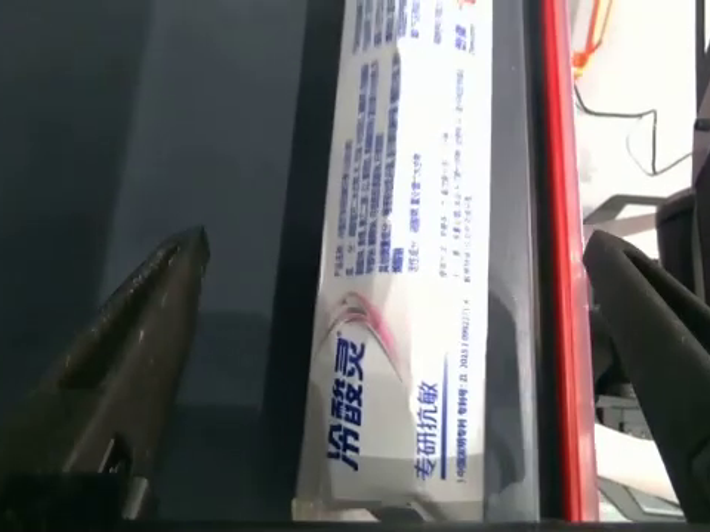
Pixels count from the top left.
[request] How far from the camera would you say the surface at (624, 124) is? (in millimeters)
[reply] About 1180 millimeters
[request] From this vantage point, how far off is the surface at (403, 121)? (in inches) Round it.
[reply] About 4 inches
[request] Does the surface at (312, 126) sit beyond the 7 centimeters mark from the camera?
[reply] Yes
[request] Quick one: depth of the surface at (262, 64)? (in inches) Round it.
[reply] About 7 inches
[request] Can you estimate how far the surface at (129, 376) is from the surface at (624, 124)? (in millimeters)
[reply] About 1355 millimeters
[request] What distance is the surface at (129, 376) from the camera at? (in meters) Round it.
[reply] About 0.08 meters
